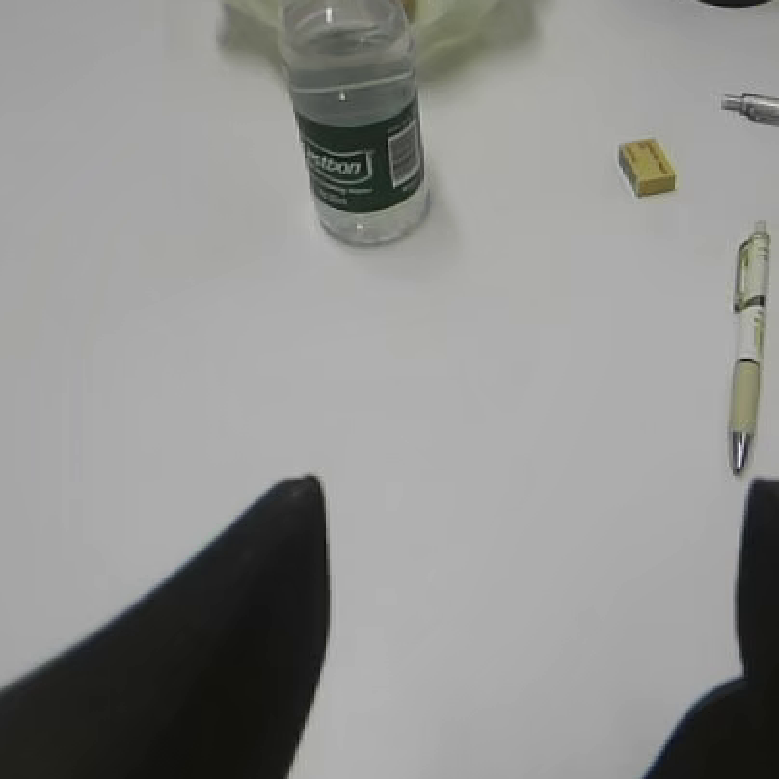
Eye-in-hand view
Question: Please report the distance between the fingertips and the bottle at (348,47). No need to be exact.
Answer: 0.32 m

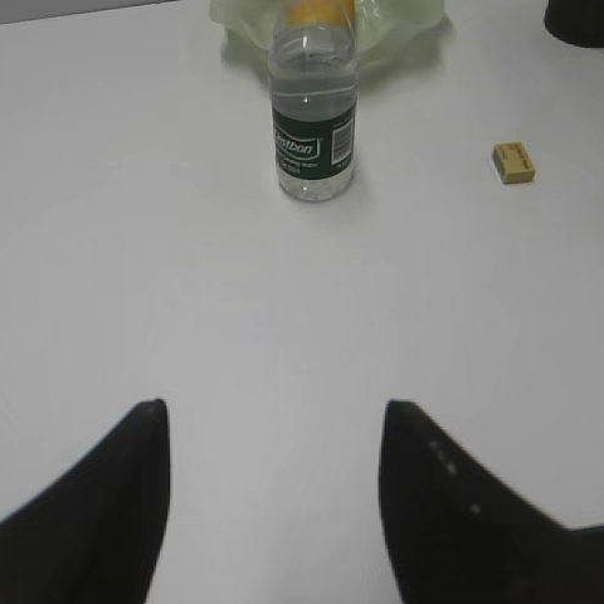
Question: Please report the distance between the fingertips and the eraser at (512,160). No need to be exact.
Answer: 0.41 m

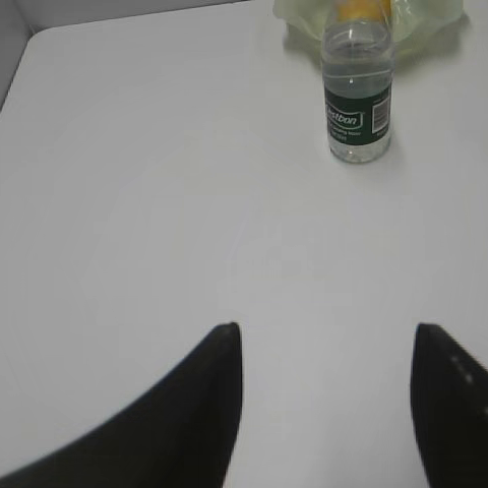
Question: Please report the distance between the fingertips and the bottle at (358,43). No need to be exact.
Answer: 0.31 m

